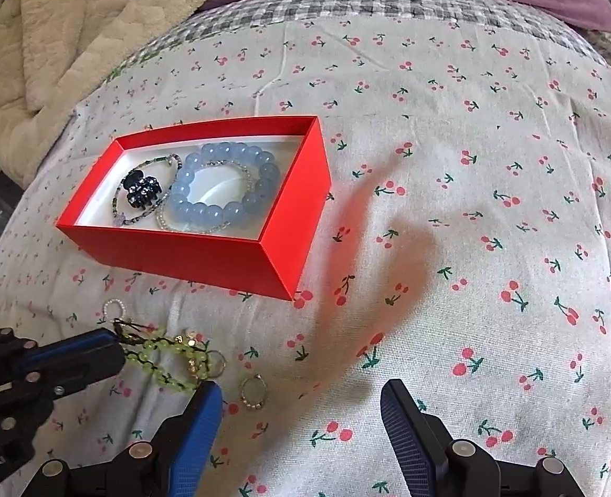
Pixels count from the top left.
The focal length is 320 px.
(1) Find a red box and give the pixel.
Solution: (207, 255)
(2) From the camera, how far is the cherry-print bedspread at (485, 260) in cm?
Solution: 14.2 centimetres
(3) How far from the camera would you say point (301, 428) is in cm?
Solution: 12.1 centimetres
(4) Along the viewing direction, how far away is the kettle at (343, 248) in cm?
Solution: Not in frame
